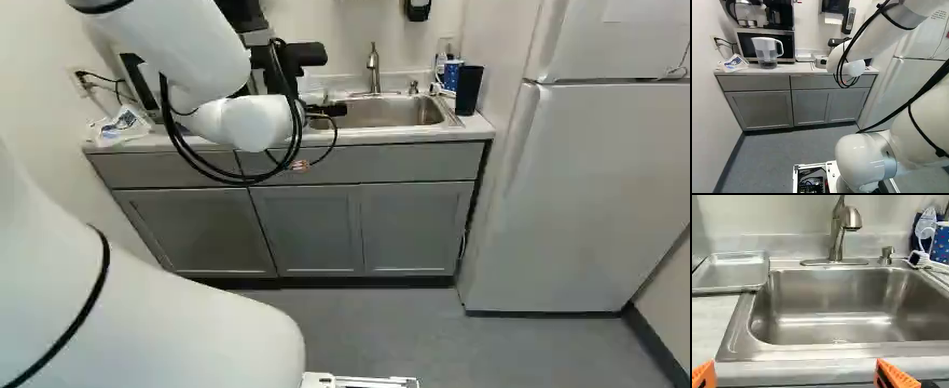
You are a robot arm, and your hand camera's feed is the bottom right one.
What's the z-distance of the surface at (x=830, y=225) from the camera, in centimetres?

84.8 centimetres

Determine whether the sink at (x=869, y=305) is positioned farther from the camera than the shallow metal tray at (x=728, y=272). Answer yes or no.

Yes

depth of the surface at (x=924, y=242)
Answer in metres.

0.833 metres

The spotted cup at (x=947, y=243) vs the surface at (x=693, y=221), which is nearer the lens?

The surface at (x=693, y=221)

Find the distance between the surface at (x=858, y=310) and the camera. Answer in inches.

32.7 inches

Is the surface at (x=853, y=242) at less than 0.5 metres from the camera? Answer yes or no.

No

